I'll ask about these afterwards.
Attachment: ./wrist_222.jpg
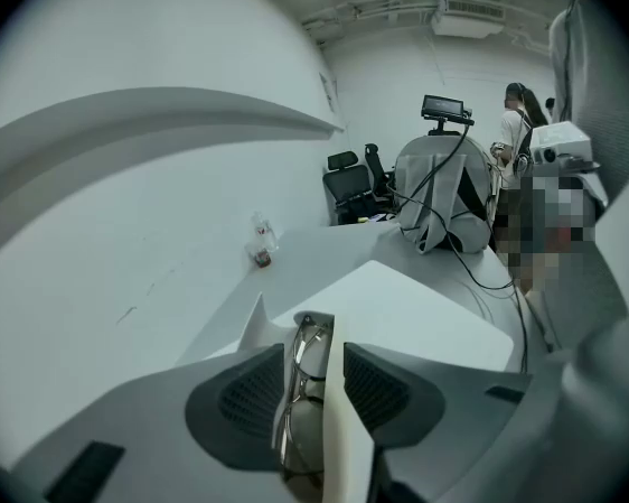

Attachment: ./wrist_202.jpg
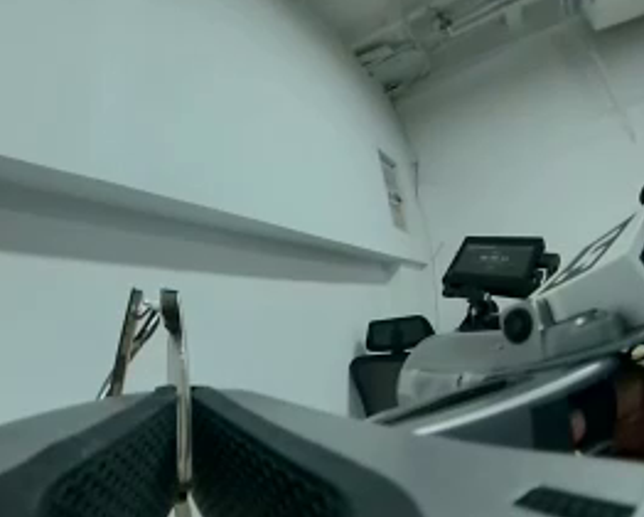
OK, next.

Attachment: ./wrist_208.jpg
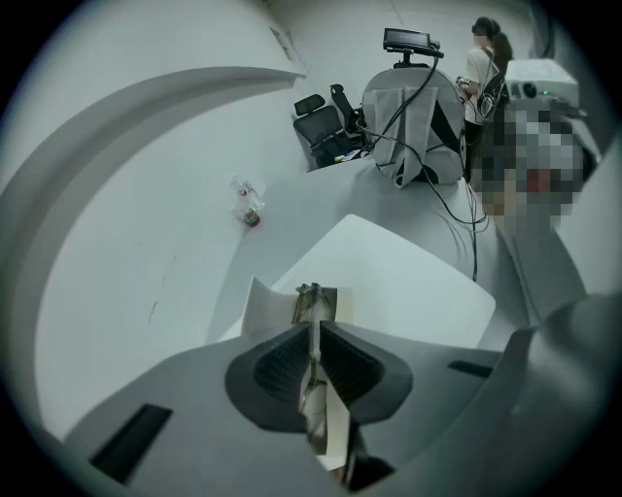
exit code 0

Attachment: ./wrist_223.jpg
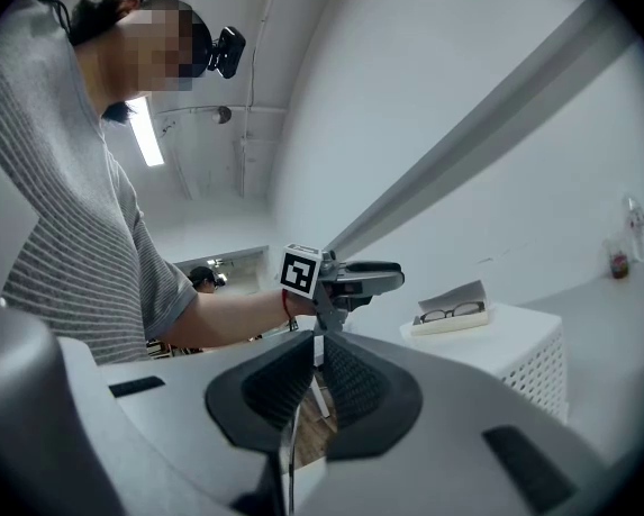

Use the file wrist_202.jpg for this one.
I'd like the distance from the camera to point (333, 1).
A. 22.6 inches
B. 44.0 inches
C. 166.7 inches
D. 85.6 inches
D
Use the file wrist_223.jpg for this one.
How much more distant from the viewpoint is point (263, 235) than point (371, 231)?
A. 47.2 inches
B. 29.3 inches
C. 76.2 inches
C
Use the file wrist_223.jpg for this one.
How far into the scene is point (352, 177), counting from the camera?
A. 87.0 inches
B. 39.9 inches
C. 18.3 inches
B
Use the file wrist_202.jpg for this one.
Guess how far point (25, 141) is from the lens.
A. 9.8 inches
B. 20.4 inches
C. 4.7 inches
B
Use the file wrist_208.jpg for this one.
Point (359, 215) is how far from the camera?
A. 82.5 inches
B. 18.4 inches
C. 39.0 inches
B
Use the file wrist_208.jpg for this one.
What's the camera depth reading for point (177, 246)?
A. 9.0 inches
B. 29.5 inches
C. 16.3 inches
C
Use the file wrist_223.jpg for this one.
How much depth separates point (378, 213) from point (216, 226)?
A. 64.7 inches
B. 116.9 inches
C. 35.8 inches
A
